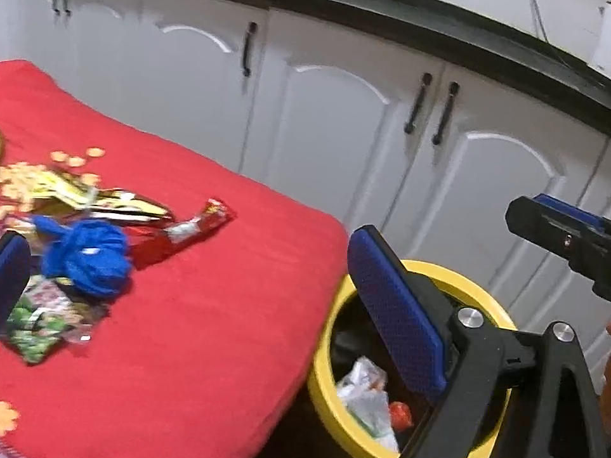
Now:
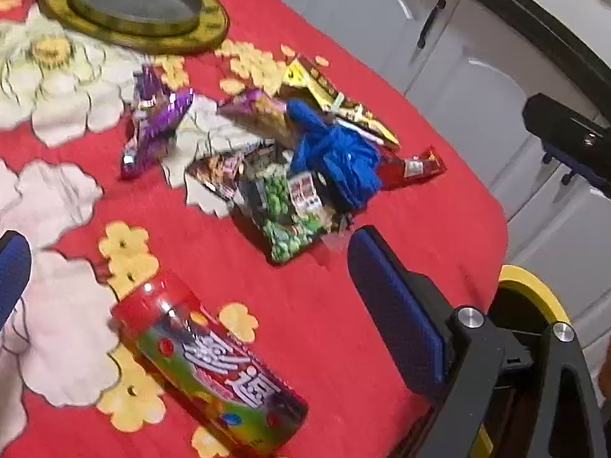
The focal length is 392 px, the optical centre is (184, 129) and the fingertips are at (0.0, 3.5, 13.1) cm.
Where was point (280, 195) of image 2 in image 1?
[27, 306]
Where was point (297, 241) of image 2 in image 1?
[44, 342]
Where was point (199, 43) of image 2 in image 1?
out of view
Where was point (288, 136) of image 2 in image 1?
[42, 247]
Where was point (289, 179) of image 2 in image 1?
[29, 290]
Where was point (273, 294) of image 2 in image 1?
[30, 388]
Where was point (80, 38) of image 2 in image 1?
out of view
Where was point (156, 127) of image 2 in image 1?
out of view
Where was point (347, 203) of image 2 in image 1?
[93, 295]
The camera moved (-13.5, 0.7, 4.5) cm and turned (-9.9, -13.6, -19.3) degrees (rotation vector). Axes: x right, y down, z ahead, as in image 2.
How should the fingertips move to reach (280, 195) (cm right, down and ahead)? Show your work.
Same point in image 1: (27, 306)
Lens distortion: too large to triangulate
Depth ~ 22.8 cm
Right of the camera ~ 5.8 cm
Down from the camera ~ 4.0 cm
From the fingertips = (right, down, depth) - fingertips = (5.8, 4.0, 22.8) - (0.0, 3.5, 13.1) = (5.8, 0.5, 9.7) cm
Between the fingers? no
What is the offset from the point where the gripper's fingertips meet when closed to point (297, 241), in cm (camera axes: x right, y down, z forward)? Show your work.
Same point in image 1: (44, 342)
Lens distortion: too large to triangulate
Depth ~ 21.0 cm
Right of the camera ~ 6.5 cm
Down from the camera ~ 6.4 cm
From the fingertips = (right, down, depth) - fingertips = (6.5, 6.4, 21.0) - (0.0, 3.5, 13.1) = (6.5, 2.9, 7.9) cm
Between the fingers? no
